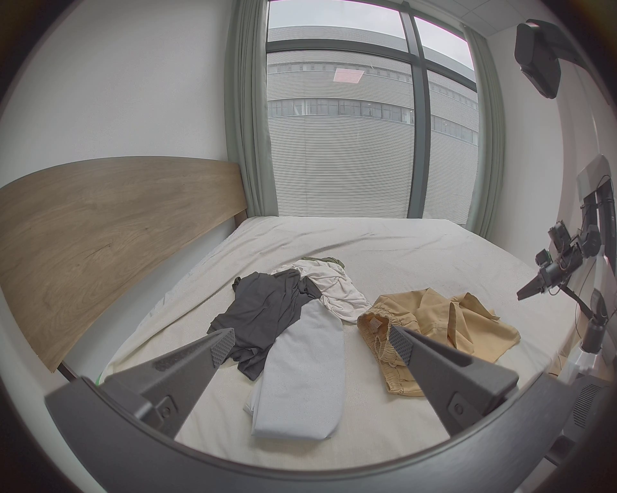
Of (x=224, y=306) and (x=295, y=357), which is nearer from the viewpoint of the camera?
(x=295, y=357)

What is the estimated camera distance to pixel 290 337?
13.60 inches

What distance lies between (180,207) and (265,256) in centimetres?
44.3

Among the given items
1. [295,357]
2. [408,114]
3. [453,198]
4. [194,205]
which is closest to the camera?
[295,357]

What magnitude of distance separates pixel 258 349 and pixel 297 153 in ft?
4.78

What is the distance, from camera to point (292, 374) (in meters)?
0.26

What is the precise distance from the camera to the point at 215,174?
88.7 cm

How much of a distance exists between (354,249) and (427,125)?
141.5 cm

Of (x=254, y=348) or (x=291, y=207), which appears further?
(x=291, y=207)

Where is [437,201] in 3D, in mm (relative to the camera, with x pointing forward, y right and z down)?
(1393, 1306, -452)

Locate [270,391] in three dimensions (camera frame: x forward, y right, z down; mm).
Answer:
(223, -65, 248)

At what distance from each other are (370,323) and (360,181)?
1.36 m

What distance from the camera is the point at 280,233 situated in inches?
39.89

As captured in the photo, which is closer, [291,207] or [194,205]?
[194,205]

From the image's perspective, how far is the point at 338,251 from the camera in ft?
2.56

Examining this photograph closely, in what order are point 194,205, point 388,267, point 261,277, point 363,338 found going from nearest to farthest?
point 363,338, point 261,277, point 388,267, point 194,205

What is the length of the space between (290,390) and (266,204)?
1335mm

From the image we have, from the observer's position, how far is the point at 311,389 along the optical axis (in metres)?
0.24

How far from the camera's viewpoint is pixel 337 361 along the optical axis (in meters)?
0.30

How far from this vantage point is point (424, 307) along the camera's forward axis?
33.8cm

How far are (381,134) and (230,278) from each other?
1.63 m

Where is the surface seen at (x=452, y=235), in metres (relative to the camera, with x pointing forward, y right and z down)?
(0.970, 1.041, -0.077)

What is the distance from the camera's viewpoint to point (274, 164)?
1.37 meters
